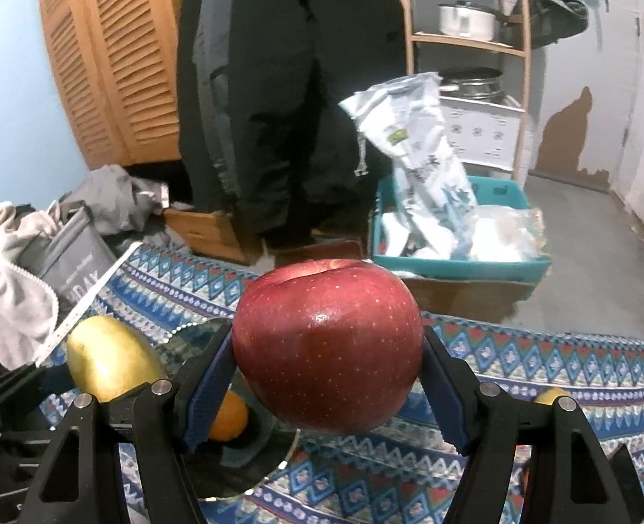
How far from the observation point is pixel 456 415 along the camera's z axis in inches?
2.68

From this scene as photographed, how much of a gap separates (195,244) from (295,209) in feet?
1.691

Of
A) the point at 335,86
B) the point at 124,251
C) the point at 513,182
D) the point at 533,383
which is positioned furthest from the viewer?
the point at 124,251

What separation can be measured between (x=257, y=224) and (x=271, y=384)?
0.571 meters

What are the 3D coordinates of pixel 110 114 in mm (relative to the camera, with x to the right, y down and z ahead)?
(-705, -480, 692)

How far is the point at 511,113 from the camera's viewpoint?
499 mm

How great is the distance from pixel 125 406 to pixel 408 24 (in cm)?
75.3

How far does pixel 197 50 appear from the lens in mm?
448

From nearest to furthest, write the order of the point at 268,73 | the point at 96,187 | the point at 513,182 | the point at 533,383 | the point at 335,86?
the point at 533,383
the point at 268,73
the point at 335,86
the point at 513,182
the point at 96,187

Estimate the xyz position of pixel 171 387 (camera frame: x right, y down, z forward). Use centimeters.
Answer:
(-4.5, 3.8, 7.4)

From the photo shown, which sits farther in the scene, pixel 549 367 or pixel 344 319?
pixel 549 367

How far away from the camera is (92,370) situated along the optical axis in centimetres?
11.2

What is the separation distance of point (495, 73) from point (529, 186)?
869 millimetres

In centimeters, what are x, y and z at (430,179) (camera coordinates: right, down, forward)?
(19.9, -15.0, 49.8)

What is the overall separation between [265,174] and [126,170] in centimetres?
71.3

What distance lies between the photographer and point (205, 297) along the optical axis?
459 mm

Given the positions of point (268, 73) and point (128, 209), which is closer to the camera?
point (268, 73)

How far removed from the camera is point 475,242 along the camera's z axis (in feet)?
1.617

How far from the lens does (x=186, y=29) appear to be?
1.454 ft

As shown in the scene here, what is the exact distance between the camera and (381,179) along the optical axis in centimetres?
62.2

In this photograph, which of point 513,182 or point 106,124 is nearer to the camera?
point 513,182

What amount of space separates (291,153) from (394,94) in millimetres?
242

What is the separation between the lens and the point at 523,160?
2.809 ft
